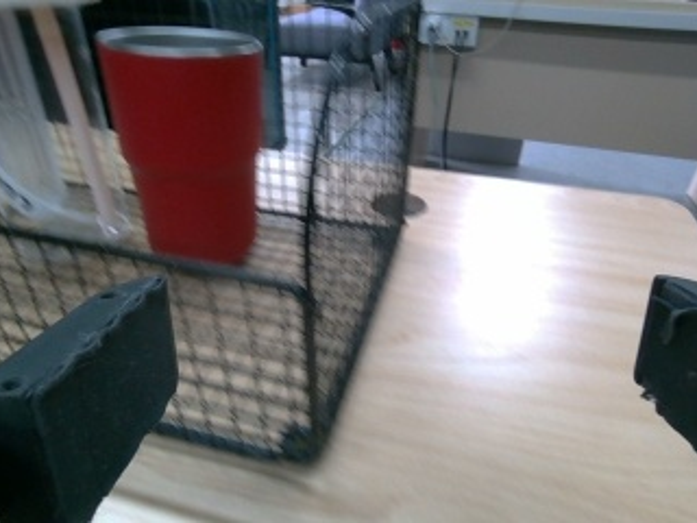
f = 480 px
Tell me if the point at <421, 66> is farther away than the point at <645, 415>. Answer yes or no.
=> yes
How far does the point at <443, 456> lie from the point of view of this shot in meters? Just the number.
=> 0.208
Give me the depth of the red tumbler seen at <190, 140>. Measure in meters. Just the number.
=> 0.252
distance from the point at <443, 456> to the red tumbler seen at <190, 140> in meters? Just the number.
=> 0.200
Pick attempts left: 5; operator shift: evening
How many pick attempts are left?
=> 5 pick attempts
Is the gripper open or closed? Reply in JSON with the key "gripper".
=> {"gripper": "open"}
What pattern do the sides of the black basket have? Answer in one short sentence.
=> The sides have a criss-cross wire mesh pattern.
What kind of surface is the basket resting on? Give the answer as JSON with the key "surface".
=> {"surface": "light wood-look tabletop"}
